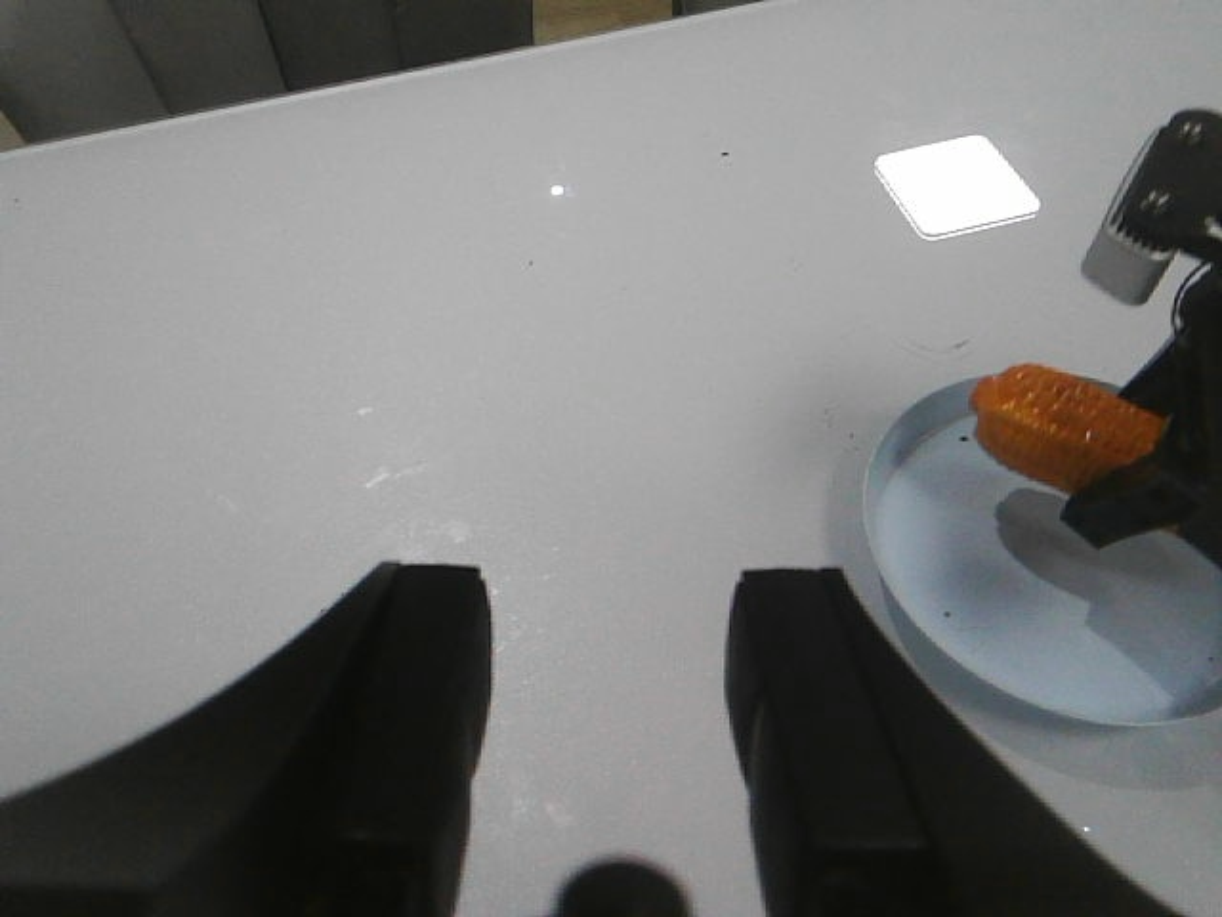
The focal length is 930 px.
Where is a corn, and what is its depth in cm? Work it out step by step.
Location: (1051, 425)
Edge pixels: (972, 394), (1135, 459)
Span in pixels = sqrt((1135 - 972)^2 + (459 - 394)^2) = 175 px
Real span: about 6.7 cm
Distance = focal length * real span / span in pixels = 930 * 6.7 / 175 = 35.6 cm
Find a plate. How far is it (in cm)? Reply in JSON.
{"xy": [1104, 635], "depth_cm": 41.2}
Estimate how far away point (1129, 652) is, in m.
0.41
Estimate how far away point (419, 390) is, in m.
0.53
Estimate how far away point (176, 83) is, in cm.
92.2
